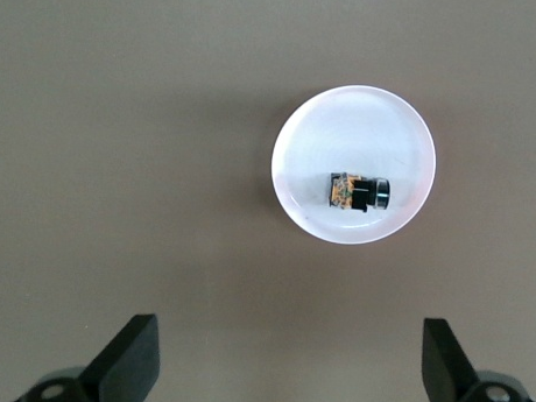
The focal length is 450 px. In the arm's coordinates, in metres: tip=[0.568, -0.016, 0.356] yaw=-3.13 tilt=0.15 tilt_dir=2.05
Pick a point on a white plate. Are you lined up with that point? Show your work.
White plate: pixel (353, 128)
Where the gripper would land: (290, 142)
Offset right in the image ≈ 0.071 m
Offset up in the image ≈ 0.013 m
Image right, in the arm's axes = (cos(yaw), sin(yaw)) = (cos(-3.13), sin(-3.13)) = (-1.000, -0.012)
Image up, in the arm's axes = (-sin(yaw), cos(yaw)) = (0.012, -1.000)
Move = offset right * image right + offset up * image up = 0.071 * (-1.000, -0.012) + 0.013 * (0.012, -1.000) = (-0.071, -0.014) m
Target = tip + move = (0.568, -0.016) + (-0.071, -0.014) = (0.497, -0.030) m
Length of the move = sqrt((-0.071)^2 + (-0.014)^2) = 0.072 m
Lined up (within 0.02 m)? 0.072 >= 0.02, so no
